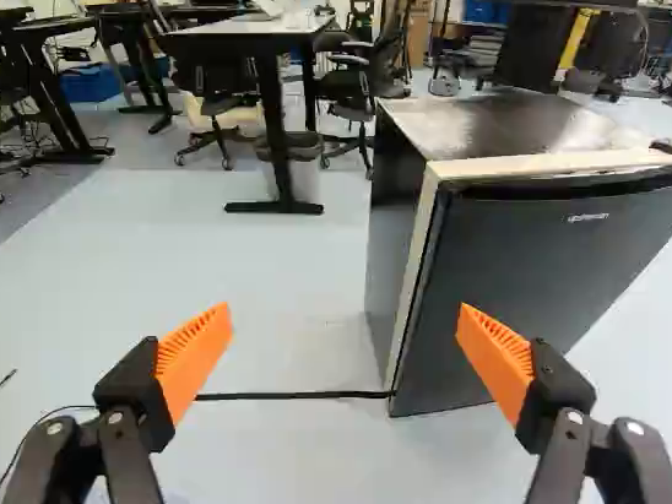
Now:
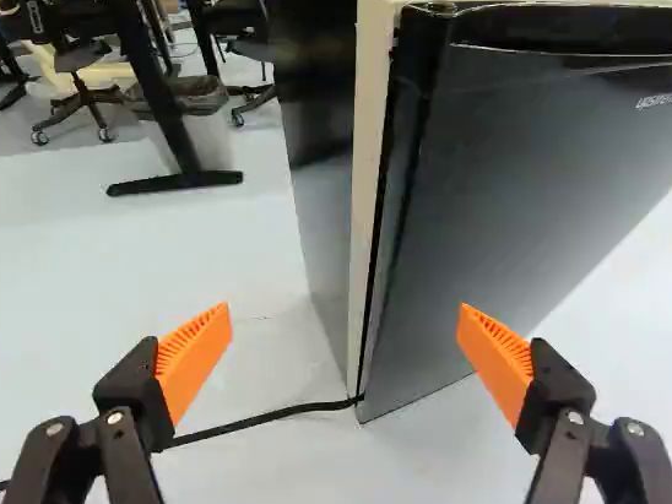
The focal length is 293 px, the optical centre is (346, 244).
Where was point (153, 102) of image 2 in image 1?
[274, 150]
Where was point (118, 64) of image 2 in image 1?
[245, 112]
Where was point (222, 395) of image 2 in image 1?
[289, 371]
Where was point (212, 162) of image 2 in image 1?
[304, 196]
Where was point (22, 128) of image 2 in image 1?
[167, 150]
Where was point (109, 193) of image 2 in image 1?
[226, 209]
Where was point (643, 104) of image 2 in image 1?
[573, 219]
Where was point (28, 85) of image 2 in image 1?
[174, 117]
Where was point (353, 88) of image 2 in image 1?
[418, 195]
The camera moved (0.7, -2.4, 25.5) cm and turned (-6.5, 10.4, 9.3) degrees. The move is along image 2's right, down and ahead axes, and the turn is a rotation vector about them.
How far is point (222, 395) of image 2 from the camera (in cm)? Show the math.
In image 1: (289, 371)
Lens distortion: small
Without the rotation = (289, 371) rotated by (6.5, -10.4, -9.3) degrees = (254, 350)
Shift in y = 350 - 395 = -45 px
Pixels from centre = 350 - 244 = 106 px
Depth = (focal length * move down - pixels from centre * move ahead) / shift = (293 * (-2.4) - 106 * 25.5) / (-45) = (-703.2 - 2703) / (-45) = -3406.2 / (-45) = 75.7 cm
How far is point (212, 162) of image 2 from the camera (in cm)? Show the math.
In image 1: (304, 196)
Lens distortion: small
Without the rotation = (304, 196) rotated by (6.5, -10.4, -9.3) degrees = (235, 171)
Shift in x = 235 - 212 = 23 px
Pixels from centre = 235 - 346 = -111 px
Depth = (focal length * move right - pixels from centre * move ahead) / shift = (293 * 0.7 - (-111) * 25.5) / 23 = (205.1 - (-2830.5)) / 23 = 3035.6 / 23 = 132.0 cm
